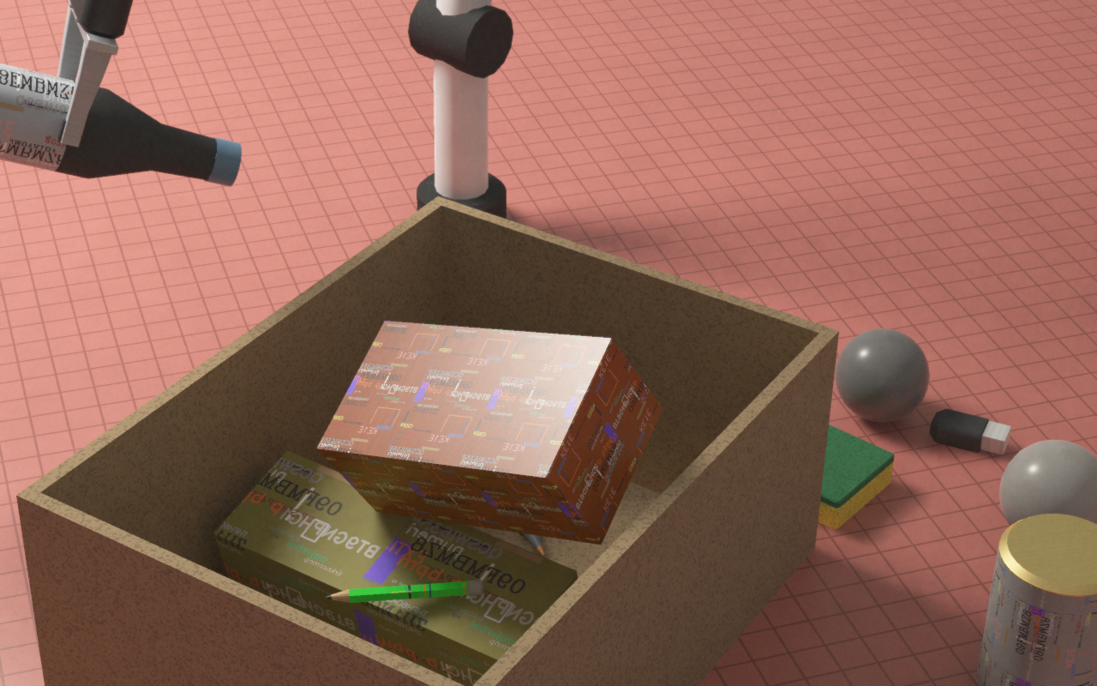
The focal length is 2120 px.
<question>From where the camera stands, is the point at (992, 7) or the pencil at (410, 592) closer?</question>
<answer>the pencil at (410, 592)</answer>
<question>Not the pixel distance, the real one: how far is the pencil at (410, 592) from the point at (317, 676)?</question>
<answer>14 cm</answer>
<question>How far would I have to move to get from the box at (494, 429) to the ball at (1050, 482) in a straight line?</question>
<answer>40 cm</answer>
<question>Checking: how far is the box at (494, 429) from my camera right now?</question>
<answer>117 cm</answer>
